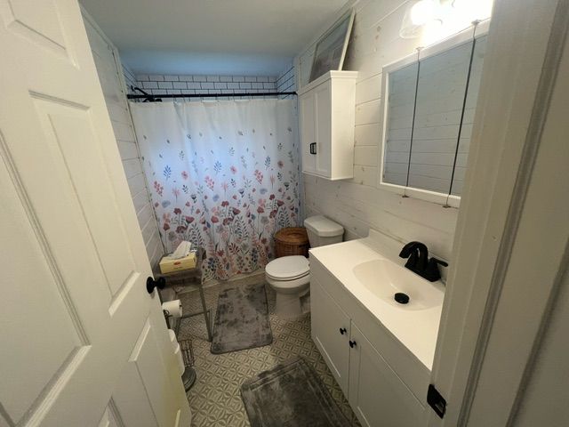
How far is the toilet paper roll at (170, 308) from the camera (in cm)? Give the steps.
Edge pixels: (162, 308), (182, 308)
Physical size ≈ 12.9 cm
Apparent size = 182 − 162 = 20 px
Focal length ≈ 230 px
Depth = focal length × physical size ÷ apparent size = 230 × 12.9 ÷ 20 = 148.3 cm
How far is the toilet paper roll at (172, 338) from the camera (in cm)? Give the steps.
Edge pixels: (170, 329), (175, 346)
Physical size ≈ 10.1 cm
Apparent size = √((175 − 170)² + (346 − 329)²) = 18 px
Depth = focal length × physical size ÷ apparent size = 230 × 10.1 ÷ 18 = 129.1 cm
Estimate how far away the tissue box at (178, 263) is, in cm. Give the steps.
Edge pixels: (159, 267), (197, 259)
Physical size ≈ 29.3 cm
Apparent size = √((197 − 159)² + (267 − 259)²) = 39 px
Depth = focal length × physical size ÷ apparent size = 230 × 29.3 ÷ 39 = 172.8 cm
